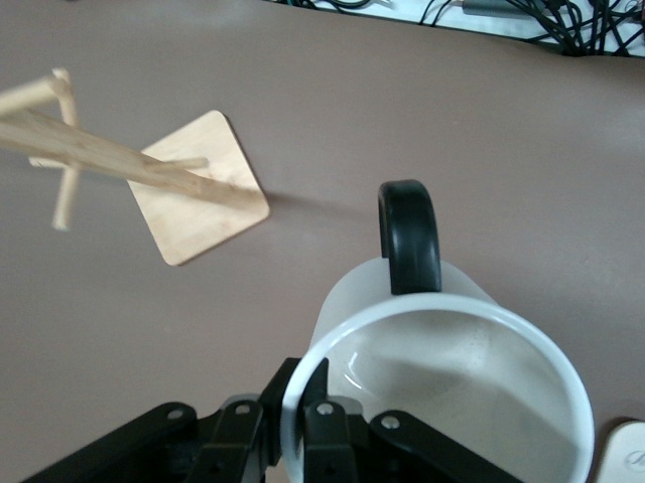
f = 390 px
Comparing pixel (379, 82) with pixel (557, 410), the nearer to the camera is pixel (557, 410).
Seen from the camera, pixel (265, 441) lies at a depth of 0.095 meters.
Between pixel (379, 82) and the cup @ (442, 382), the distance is 0.410 meters.
